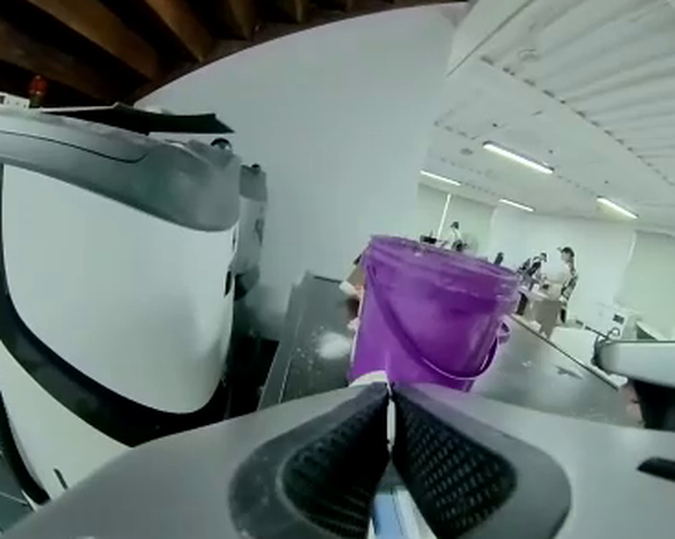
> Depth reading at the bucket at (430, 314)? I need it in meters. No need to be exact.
0.2 m
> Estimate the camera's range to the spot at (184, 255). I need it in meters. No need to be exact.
0.3 m
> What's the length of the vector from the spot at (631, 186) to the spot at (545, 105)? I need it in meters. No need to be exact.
2.3 m
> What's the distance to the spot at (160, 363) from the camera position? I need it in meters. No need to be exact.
0.3 m
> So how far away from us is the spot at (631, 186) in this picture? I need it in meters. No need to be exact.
2.6 m
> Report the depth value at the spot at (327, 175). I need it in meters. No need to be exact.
1.5 m
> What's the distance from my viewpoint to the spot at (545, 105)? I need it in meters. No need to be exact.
2.0 m
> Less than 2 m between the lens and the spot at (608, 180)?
No
